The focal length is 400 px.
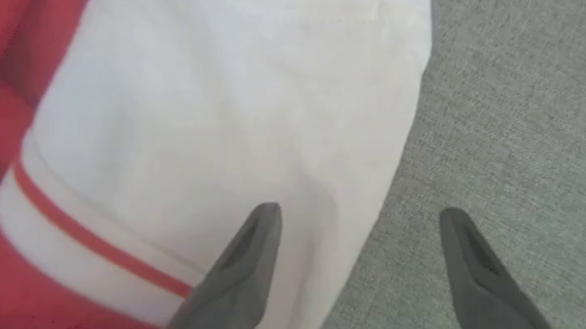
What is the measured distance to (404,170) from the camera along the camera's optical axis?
12.3 centimetres

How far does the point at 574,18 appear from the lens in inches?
4.86

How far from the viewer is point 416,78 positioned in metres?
0.122

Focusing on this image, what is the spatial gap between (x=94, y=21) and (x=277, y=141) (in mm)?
57

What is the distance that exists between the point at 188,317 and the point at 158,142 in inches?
2.20

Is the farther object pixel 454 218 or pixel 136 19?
pixel 136 19

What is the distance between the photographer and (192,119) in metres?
0.115

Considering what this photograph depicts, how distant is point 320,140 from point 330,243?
31mm

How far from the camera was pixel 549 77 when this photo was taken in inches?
4.82

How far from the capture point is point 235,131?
116mm

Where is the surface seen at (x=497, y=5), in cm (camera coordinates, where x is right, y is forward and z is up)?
(6.7, 12.5, 5.2)

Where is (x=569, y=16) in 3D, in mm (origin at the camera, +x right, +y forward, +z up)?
(92, 124, 50)

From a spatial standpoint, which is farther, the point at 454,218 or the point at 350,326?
the point at 350,326

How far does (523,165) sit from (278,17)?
0.089 metres

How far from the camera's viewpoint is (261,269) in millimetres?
85

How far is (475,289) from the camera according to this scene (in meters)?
0.076

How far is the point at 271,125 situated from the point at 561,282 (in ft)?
0.344

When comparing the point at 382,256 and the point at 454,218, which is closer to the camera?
the point at 454,218

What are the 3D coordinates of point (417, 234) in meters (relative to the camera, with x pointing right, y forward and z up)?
(0.039, 0.122, -0.022)

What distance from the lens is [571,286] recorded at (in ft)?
0.386

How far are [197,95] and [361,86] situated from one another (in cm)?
4.6
